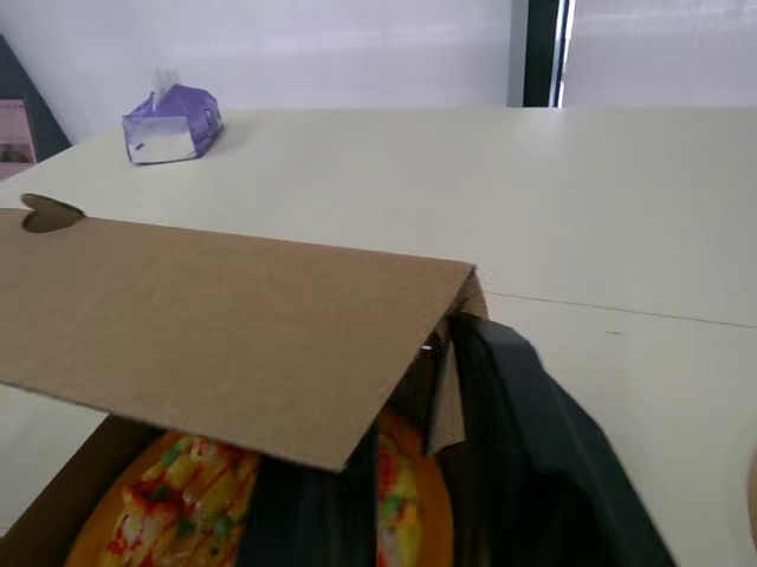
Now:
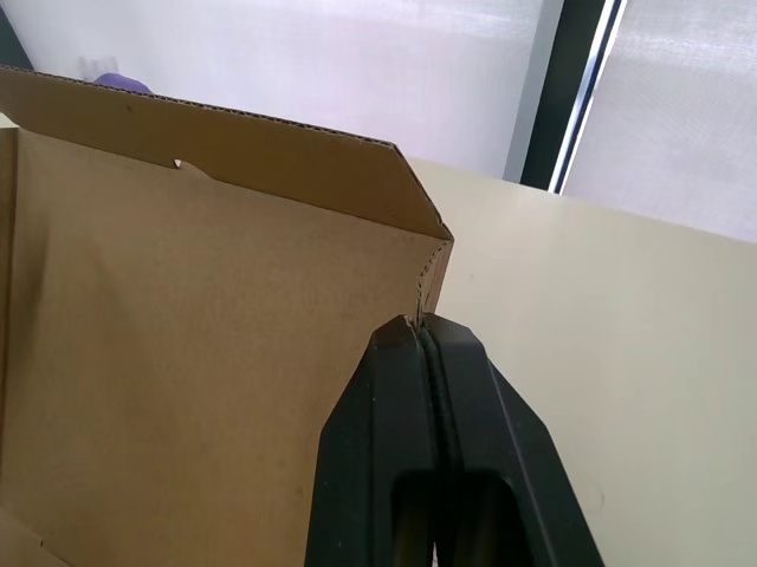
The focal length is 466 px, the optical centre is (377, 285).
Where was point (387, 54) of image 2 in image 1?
[395, 38]
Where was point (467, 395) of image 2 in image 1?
on the gripper
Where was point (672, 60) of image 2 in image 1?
out of view
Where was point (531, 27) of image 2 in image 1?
out of view
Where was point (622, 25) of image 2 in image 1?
out of view
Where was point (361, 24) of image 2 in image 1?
[369, 17]
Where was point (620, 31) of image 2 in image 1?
out of view
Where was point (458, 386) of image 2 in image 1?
on the gripper
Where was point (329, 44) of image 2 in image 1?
[344, 40]
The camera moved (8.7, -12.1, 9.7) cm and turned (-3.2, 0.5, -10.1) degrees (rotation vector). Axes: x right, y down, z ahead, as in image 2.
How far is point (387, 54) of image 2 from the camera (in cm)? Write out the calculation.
In image 1: (395, 38)
Lens distortion: small
Without the rotation = (395, 38) rotated by (3.2, -0.5, 10.1) degrees = (438, 11)
Parallax in x = 438 - 387 = 51 px
Pixels from centre = 438 - 377 = 61 px
Depth = (focal length · move right - pixels from centre · move ahead) / parallax = (466 · 8.7 - 61 · 9.7) / 51 = (4054.2 - 591.7) / 51 = 3462.5 / 51 = 67.9 cm
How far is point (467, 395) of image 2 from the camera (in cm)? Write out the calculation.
In image 1: it moves with the camera, so can't triangulate
Depth by eye ≈ 6.7 cm
